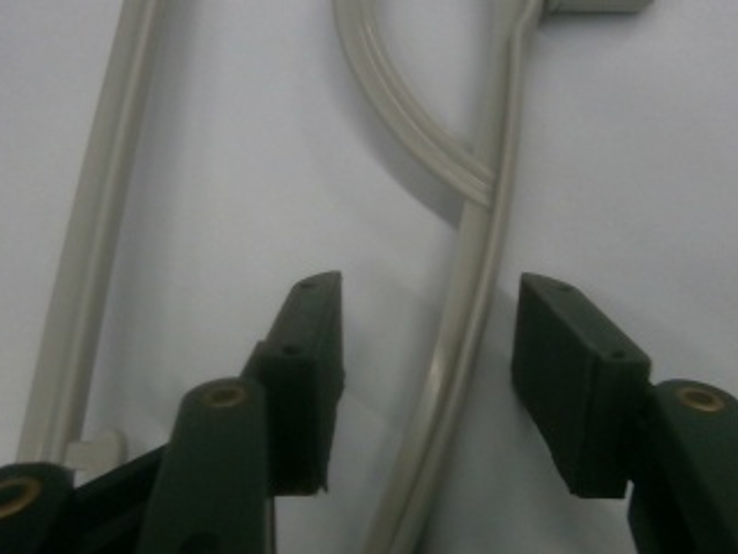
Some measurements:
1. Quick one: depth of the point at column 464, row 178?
I'd say 119 mm.
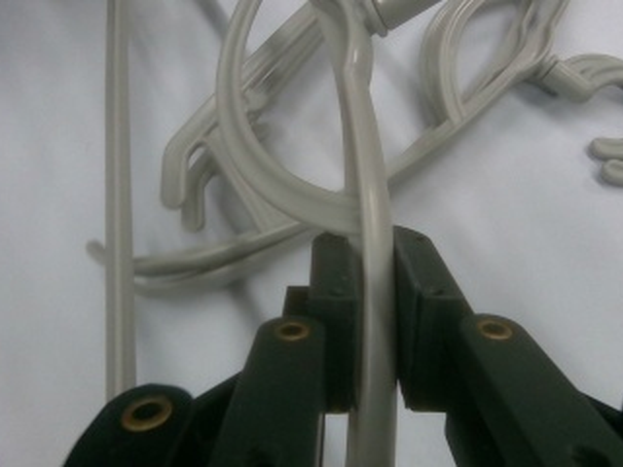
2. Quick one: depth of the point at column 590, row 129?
I'd say 217 mm.
